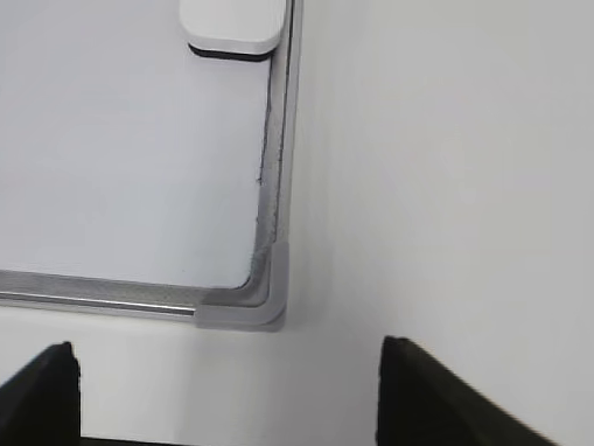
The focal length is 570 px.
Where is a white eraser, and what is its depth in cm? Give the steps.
Position in the image: (242, 28)
Opposite edges: (184, 28), (282, 28)
Size in pixels = 282 - 184 = 98 px
Actual size ≈ 5.9 cm
Depth = focal length * actual size / size in pixels = 570 * 5.9 / 98 = 34.3 cm
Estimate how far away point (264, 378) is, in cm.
29.7
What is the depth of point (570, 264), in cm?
31.6
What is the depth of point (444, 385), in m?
0.095
